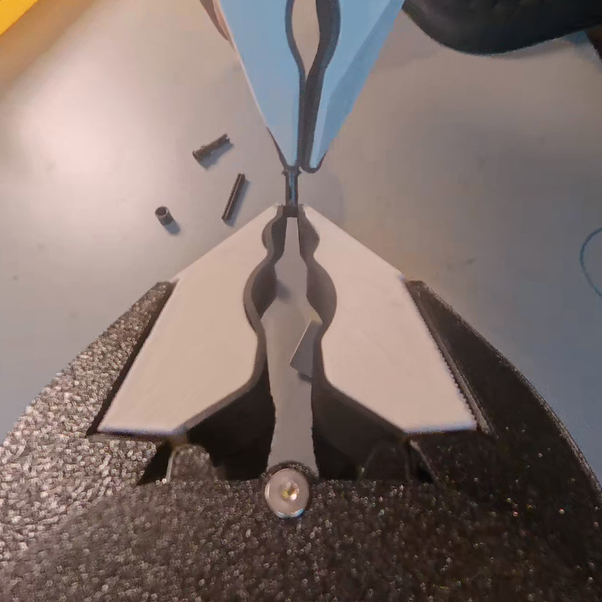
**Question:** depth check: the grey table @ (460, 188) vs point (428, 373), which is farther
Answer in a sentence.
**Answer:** Between the grey table @ (460, 188) and point (428, 373), the object deeper in the scene is the grey table @ (460, 188).

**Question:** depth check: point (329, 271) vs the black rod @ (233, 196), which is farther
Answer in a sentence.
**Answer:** Between point (329, 271) and the black rod @ (233, 196), the object deeper in the scene is the black rod @ (233, 196).

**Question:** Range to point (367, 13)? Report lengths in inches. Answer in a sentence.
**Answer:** From the lens, point (367, 13) is about 3.7 in away.

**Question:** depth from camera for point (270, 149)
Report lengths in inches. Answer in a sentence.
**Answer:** The estimated depth of point (270, 149) from the camera is 8.7 in.

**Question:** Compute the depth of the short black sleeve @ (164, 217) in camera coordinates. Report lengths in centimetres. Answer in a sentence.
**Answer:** The short black sleeve @ (164, 217) has a depth from the camera of 19.8 cm.

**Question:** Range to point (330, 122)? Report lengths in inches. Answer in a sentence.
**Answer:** Point (330, 122) sits 4.2 in from the camera.

